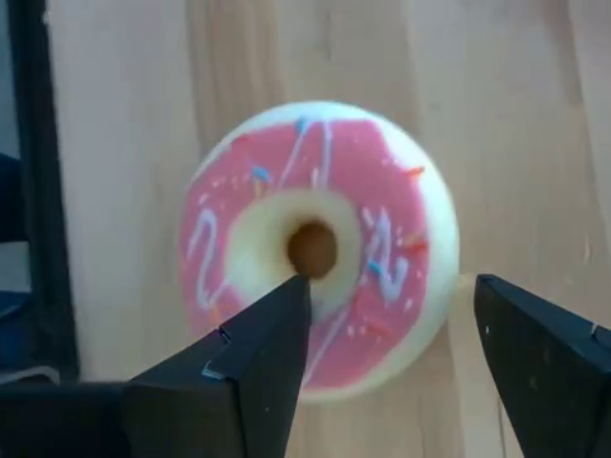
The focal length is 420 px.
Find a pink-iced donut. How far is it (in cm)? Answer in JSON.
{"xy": [377, 204], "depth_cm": 10.2}
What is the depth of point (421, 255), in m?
0.100
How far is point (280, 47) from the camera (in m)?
0.138
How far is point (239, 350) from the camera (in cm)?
6.6
